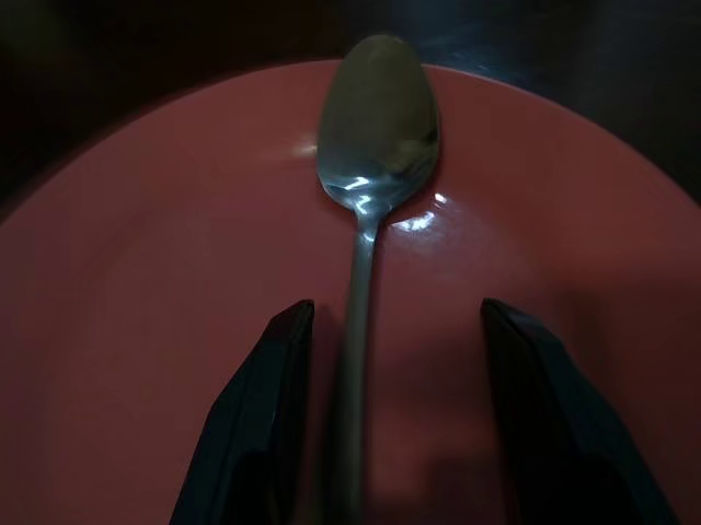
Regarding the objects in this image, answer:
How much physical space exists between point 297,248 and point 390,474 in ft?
0.210

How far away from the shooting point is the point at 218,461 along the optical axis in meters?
0.068

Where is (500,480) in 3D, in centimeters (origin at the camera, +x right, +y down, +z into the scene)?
(3.0, 4.6, 9.0)

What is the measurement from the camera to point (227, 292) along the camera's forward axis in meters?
0.125

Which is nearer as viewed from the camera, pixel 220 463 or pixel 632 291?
pixel 220 463

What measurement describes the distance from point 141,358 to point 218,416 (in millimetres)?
51

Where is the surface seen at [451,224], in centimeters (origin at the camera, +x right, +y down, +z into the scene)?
(2.9, -1.0, 13.0)

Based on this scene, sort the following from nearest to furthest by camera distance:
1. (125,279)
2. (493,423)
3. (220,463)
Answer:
(220,463), (493,423), (125,279)

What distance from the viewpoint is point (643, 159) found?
0.128 meters

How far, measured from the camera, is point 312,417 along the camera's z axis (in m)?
0.099

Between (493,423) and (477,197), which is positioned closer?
(493,423)

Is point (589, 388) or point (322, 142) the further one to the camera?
point (322, 142)

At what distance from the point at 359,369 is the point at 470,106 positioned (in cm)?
8.5

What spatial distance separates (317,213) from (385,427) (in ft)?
0.214

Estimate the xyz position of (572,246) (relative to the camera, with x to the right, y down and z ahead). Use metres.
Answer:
(0.058, -0.003, 0.117)

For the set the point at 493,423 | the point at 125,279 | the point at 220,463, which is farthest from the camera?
the point at 125,279

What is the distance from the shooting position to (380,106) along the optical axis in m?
0.136

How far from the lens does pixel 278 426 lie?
74 mm

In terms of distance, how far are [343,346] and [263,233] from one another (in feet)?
0.160

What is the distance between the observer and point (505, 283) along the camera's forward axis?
11.6 centimetres

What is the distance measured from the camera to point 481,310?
110 mm

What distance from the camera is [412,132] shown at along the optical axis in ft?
0.434

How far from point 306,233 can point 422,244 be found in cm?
3.4
